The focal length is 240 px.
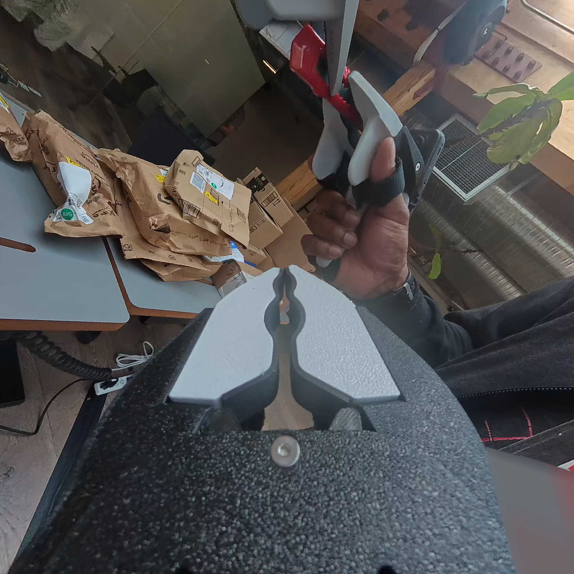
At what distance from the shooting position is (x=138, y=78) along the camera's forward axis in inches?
87.65

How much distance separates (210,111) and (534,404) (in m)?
3.357

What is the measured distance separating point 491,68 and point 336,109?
2747 mm

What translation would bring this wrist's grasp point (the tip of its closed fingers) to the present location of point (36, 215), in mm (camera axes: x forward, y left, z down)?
(382, 546, -145)

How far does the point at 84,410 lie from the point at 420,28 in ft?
11.820

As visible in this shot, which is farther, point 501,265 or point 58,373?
point 501,265

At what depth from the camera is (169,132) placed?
1.140 metres

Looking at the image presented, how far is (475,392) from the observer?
0.245 meters

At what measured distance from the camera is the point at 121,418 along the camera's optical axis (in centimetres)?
5.9

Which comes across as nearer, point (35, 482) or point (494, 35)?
point (35, 482)

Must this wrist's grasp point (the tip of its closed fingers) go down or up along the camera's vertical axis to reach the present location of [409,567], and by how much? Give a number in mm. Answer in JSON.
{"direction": "down", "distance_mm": 52}

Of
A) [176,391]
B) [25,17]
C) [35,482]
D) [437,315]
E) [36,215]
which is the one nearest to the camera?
[176,391]

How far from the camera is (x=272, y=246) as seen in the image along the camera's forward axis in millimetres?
1361

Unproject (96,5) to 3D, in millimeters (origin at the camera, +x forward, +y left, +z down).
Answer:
(1843, 1458, -2156)

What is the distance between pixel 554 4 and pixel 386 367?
3369 mm

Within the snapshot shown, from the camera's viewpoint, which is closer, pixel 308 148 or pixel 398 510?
pixel 398 510

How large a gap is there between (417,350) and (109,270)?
689 millimetres

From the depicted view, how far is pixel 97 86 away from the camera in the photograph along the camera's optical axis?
276.5 cm

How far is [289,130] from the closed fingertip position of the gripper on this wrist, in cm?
566.3

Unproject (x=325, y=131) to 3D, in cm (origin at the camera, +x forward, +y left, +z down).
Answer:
(21.6, -3.4, -14.0)

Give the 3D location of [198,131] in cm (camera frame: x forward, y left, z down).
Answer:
(278.3, 101.7, -179.5)

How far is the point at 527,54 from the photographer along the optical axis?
5.828ft

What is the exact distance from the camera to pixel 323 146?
21.8 centimetres

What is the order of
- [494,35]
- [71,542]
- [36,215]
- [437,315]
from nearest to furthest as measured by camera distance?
[71,542]
[437,315]
[36,215]
[494,35]

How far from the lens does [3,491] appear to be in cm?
71.5

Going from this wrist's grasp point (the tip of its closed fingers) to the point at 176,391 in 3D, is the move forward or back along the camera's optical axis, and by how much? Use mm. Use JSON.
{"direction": "back", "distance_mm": 79}

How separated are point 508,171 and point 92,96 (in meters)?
4.442
